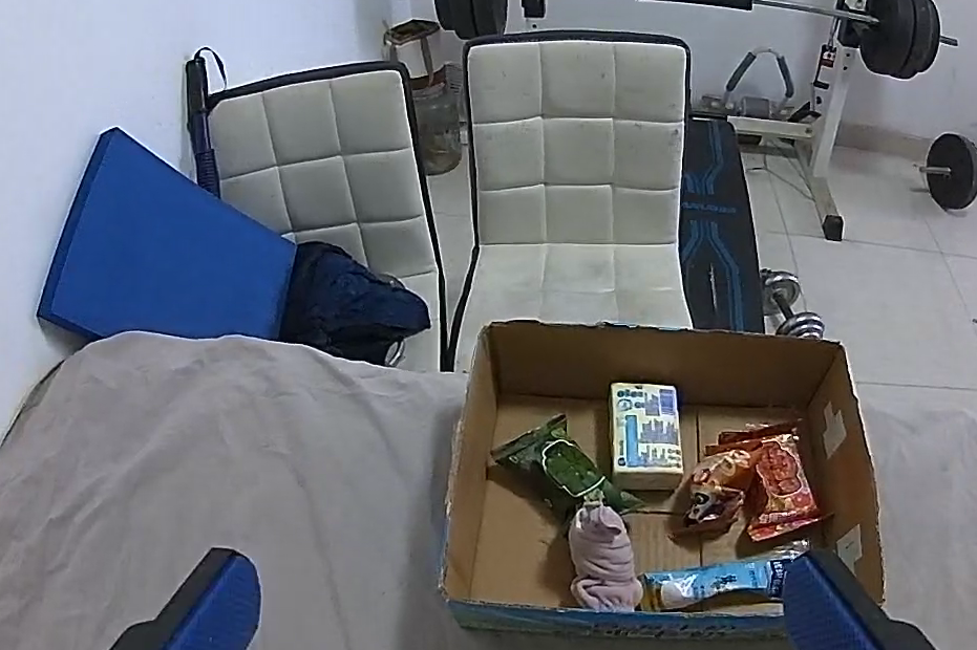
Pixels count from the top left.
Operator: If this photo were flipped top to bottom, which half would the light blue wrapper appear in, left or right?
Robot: right
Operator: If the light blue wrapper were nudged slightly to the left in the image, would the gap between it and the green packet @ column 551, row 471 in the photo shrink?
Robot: yes
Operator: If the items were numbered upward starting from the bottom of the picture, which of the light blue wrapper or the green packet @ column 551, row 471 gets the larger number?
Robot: the green packet
